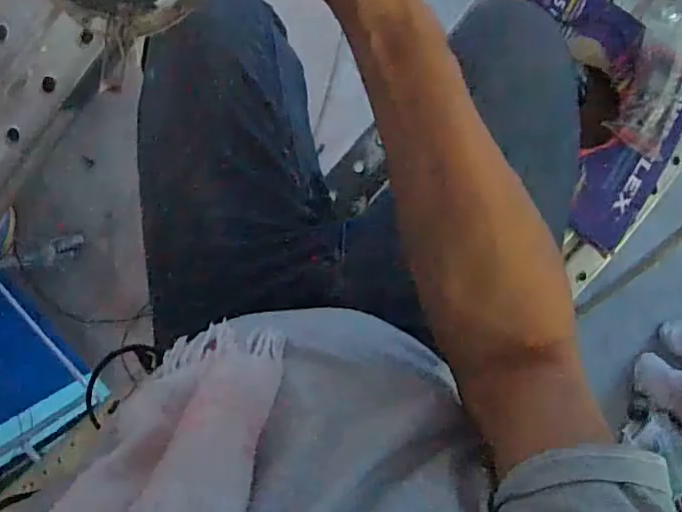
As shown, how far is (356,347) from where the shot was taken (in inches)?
16.27

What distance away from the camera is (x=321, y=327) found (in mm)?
430

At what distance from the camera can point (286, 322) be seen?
429mm

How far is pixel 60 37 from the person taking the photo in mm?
416

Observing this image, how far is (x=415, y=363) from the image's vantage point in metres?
0.41

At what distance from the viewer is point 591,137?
0.71m

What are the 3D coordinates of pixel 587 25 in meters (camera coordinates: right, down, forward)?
(0.319, -0.259, 0.680)

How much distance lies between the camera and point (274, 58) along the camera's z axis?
1.797 feet

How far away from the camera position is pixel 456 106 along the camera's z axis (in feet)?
1.03

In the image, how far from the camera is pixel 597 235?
2.421ft
